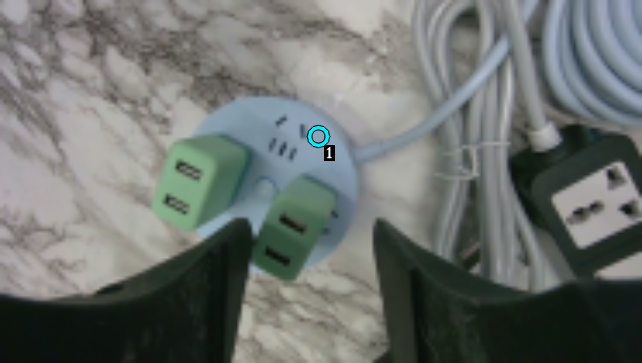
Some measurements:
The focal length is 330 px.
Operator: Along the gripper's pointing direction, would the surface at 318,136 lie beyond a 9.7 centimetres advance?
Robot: no
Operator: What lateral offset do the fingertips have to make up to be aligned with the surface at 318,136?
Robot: Approximately 0.3 centimetres to the right.
